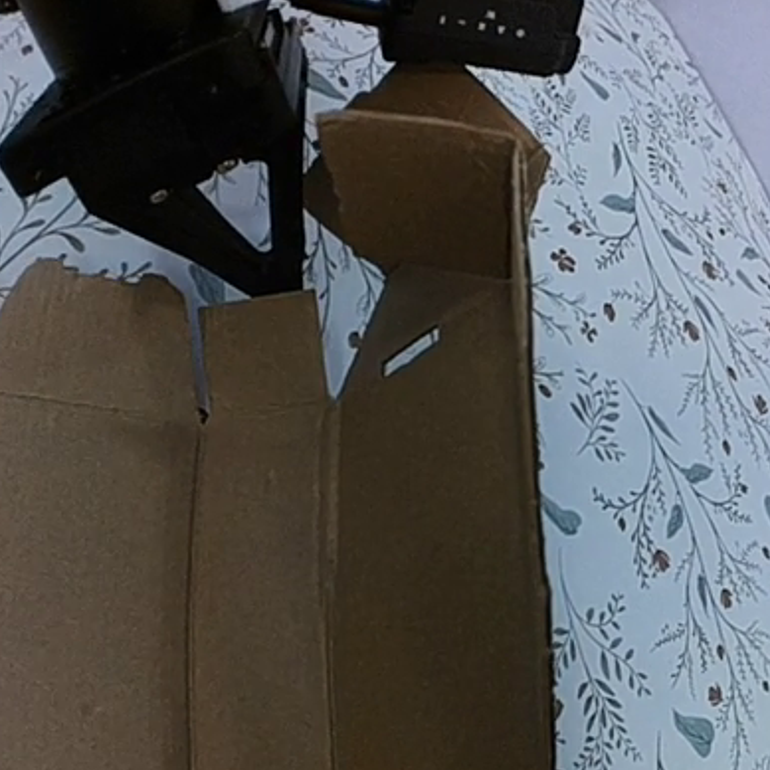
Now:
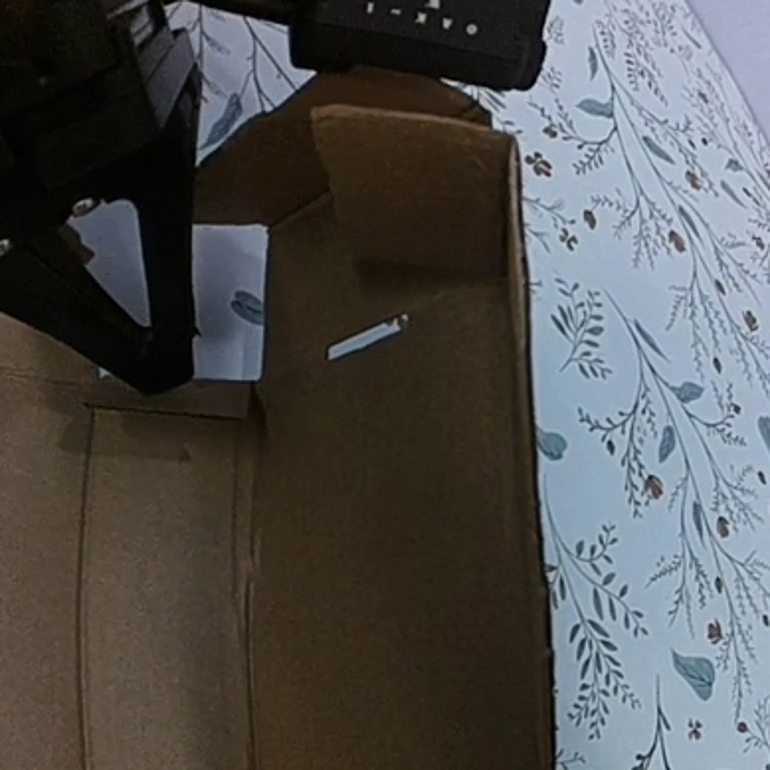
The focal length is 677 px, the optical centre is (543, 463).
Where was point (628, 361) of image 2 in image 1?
[641, 444]
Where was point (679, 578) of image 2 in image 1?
[683, 645]
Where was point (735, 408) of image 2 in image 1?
[742, 488]
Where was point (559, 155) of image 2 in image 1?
[582, 251]
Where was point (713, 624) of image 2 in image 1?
[714, 687]
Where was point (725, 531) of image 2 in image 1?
[728, 602]
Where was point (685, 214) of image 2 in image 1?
[701, 304]
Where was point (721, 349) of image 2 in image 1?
[731, 432]
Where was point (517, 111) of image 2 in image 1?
[544, 210]
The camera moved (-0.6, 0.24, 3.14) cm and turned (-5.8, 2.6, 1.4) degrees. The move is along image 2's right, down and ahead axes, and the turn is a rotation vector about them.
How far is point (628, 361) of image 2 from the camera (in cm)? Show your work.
Match in image 1: (641, 444)
Lens distortion: small
Corrected for the turn = (641, 444) rotated by (5.8, -2.6, -1.4) degrees = (609, 373)
Parallax in x = 609 - 628 = -19 px
Pixels from centre = 609 - 543 = 66 px
Depth = (focal length × move right - pixels from centre × move ahead) / parallax = (677 × (-0.6) - 66 × 3.14) / (-19) = (-406.2 - 207.24) / (-19) = -613.44 / (-19) = 32.3 cm
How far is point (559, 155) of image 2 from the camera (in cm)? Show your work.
Match in image 1: (582, 251)
Lens distortion: too large to triangulate
Depth by eye ≈ 33.9 cm
